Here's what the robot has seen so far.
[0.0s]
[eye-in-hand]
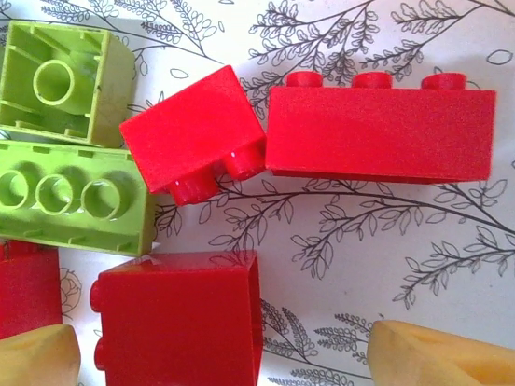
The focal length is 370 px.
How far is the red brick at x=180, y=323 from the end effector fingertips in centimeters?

1.3 cm

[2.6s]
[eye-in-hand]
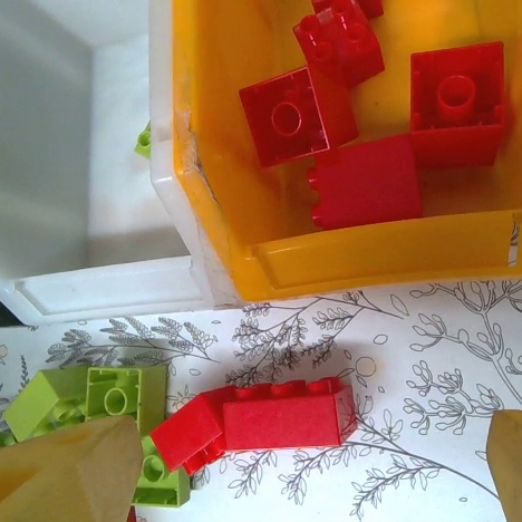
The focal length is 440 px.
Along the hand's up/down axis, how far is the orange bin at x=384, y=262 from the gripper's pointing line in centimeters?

0.6 cm up

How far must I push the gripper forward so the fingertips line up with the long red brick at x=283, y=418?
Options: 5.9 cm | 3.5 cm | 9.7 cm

5.9 cm

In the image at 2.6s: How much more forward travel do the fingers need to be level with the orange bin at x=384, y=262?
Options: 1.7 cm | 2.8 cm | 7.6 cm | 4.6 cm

7.6 cm

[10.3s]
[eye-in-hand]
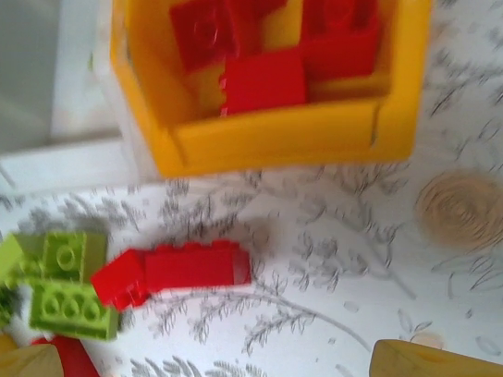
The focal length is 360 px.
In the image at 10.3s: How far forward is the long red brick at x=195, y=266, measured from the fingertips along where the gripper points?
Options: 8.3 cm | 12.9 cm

8.3 cm

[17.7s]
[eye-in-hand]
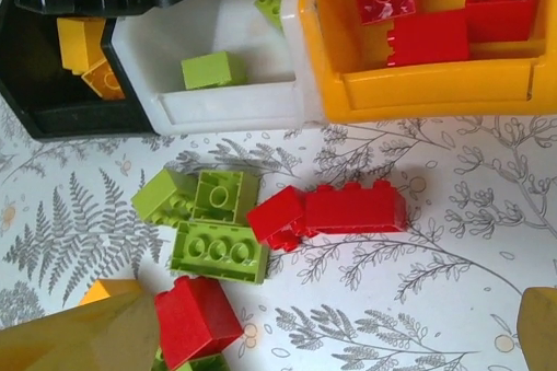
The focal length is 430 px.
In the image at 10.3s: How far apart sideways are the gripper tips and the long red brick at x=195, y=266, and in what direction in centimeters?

0.8 cm to the left

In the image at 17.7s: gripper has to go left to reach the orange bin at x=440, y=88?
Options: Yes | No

No

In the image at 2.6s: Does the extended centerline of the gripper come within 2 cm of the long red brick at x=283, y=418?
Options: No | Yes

No

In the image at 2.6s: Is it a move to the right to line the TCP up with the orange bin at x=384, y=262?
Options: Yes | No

Yes

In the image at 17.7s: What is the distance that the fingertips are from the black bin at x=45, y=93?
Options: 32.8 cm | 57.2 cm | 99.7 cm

32.8 cm

